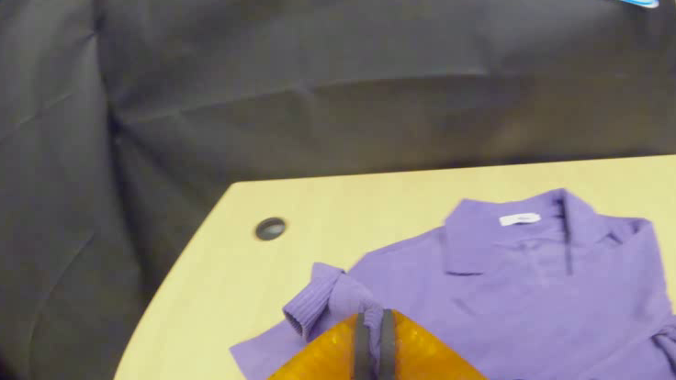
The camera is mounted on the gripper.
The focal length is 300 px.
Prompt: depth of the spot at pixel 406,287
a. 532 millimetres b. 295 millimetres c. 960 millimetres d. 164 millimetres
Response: b

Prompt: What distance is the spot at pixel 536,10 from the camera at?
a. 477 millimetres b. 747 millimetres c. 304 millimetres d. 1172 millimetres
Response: c

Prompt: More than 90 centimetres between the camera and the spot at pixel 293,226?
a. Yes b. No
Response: b

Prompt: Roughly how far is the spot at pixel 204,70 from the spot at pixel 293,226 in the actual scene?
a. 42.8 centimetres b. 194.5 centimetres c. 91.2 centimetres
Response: a

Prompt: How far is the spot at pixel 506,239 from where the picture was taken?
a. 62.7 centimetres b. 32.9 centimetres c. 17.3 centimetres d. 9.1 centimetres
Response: b

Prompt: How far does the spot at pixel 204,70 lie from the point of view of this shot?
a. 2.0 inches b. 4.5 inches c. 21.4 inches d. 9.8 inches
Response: c

